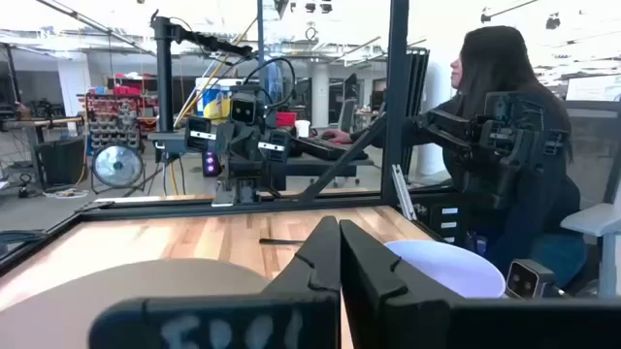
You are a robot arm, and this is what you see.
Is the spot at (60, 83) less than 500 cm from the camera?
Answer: Yes.
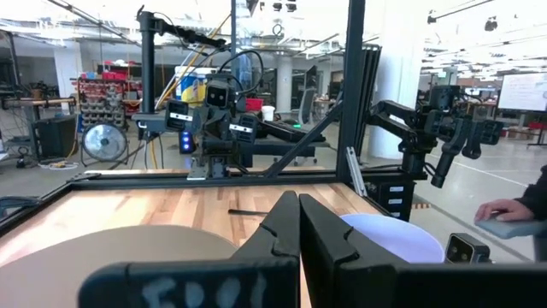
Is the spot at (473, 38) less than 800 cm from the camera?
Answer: Yes.
